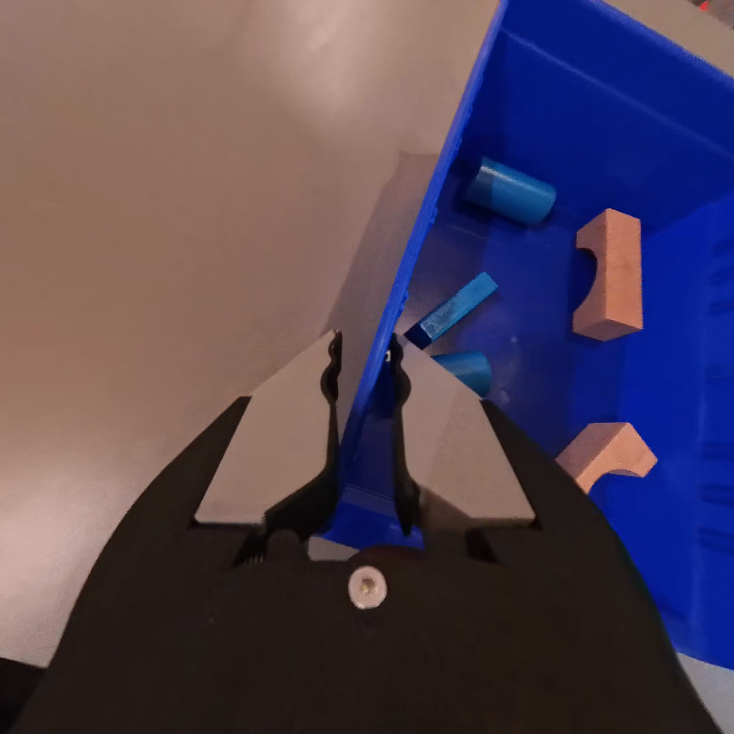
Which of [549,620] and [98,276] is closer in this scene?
[549,620]

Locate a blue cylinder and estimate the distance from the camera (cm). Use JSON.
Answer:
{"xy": [510, 195], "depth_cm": 22.8}

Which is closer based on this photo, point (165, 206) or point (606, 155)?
point (165, 206)

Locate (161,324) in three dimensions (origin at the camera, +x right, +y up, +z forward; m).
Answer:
(-0.119, 0.025, 0.187)

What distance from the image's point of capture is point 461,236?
0.239 metres

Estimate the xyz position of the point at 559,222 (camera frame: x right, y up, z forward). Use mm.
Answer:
(156, 118, 262)

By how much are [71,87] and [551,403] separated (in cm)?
37.7

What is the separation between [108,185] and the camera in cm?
19.6

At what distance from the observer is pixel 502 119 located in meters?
0.218

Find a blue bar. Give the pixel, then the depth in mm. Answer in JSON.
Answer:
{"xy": [455, 305], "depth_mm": 204}

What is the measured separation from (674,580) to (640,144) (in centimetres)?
26.3

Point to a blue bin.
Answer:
(439,197)

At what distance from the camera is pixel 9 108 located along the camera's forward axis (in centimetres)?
19.3

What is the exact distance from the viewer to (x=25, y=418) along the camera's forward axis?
16.3 centimetres

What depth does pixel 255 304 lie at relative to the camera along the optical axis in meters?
0.201

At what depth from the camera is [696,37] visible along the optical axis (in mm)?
369

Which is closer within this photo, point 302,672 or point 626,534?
point 302,672

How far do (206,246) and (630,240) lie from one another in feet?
0.967

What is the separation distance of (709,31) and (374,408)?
0.608 m

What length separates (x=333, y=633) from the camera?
0.148ft
